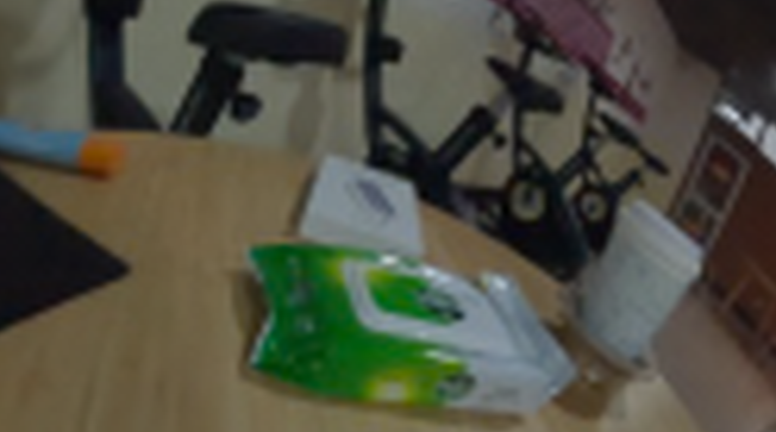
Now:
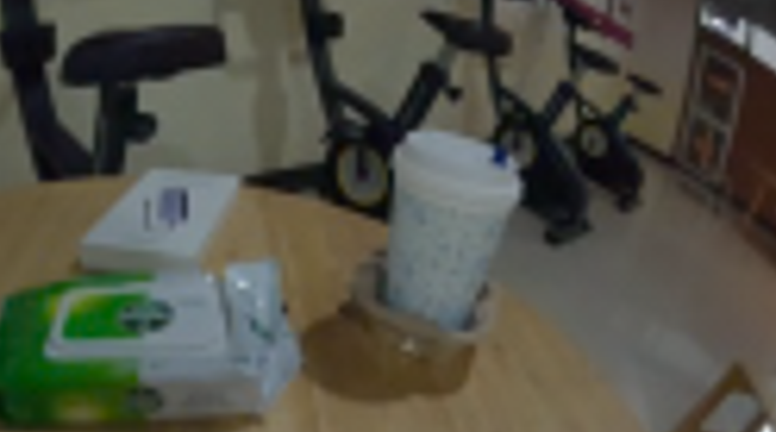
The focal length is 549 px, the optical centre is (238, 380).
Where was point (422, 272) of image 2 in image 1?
[627, 317]
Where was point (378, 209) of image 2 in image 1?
hidden
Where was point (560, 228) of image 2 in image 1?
hidden
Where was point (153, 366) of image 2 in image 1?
[472, 356]
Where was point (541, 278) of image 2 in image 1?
hidden
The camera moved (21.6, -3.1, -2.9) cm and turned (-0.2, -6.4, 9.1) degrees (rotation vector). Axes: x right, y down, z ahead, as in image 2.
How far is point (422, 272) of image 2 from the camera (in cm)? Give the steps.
Same point in image 1: (627, 317)
Lens distortion: too large to triangulate
Depth by eye ~ 35.2 cm
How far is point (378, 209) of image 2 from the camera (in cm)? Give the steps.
Same point in image 1: hidden, so can't triangulate
Depth by eye ~ 193.6 cm
